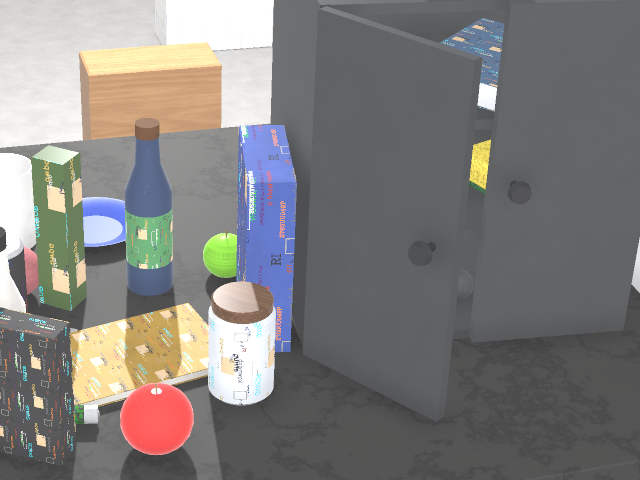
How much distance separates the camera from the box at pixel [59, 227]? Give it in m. 1.73 m.
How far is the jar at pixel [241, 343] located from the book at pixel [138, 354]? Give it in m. 0.17 m.
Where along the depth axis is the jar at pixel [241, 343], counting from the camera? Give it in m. 1.58 m.
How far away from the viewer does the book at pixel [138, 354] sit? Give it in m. 1.69 m.
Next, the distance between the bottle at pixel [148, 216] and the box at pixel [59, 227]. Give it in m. 0.11 m.
